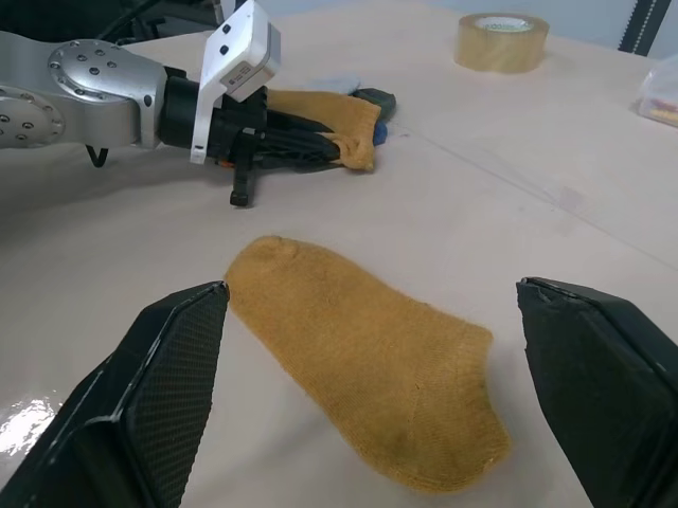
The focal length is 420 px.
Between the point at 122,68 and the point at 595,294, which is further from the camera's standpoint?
the point at 122,68

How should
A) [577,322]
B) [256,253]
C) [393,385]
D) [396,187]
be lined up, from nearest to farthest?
[577,322] → [393,385] → [256,253] → [396,187]

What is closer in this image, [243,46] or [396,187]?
[243,46]

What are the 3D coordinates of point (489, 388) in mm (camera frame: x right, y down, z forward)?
(75, 64, 196)

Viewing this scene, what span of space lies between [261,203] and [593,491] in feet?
0.897

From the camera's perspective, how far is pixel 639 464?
0.060 metres

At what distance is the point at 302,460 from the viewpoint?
0.174m

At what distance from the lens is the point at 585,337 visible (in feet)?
0.236

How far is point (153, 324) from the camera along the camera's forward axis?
7.2 cm

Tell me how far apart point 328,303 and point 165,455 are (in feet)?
0.538

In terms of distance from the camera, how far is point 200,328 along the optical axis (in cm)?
8.3

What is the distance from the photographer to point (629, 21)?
70.8cm

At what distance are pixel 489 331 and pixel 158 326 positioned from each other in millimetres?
184

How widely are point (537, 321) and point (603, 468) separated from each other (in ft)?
0.098

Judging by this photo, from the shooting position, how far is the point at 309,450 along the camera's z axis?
17.7 cm

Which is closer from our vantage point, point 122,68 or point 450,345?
point 450,345

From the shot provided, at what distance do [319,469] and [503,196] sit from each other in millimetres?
236

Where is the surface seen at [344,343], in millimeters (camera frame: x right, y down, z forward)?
(6, 45, 211)

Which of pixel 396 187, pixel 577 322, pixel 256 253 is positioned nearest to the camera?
pixel 577 322

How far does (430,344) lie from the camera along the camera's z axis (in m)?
0.207

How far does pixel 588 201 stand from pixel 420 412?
0.222 metres

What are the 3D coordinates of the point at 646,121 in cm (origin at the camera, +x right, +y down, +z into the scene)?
(30.9, -13.1, 40.2)

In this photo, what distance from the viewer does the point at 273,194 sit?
0.322 m
